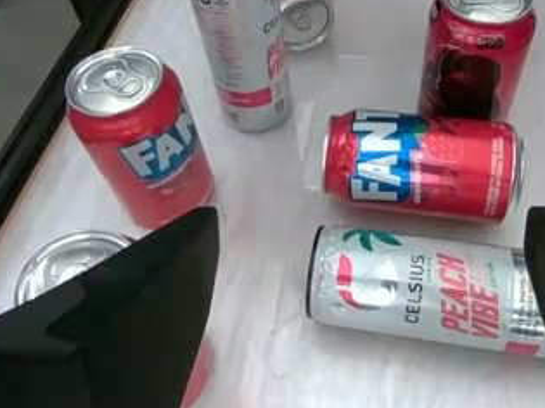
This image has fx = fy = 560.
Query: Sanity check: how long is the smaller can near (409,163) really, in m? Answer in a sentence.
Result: The overall length of the smaller can near (409,163) works out to 0.120 m.
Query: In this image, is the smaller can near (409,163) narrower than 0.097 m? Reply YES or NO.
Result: YES
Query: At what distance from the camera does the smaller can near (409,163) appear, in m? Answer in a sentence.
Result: Along the camera's viewing axis, the smaller can near (409,163) is 0.340 m out.
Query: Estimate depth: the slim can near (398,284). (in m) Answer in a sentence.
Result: From the lens, the slim can near (398,284) is about 0.299 m away.
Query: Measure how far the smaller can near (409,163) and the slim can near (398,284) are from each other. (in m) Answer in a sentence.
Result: The vector from the smaller can near (409,163) to the slim can near (398,284) has a length of 0.076 m.
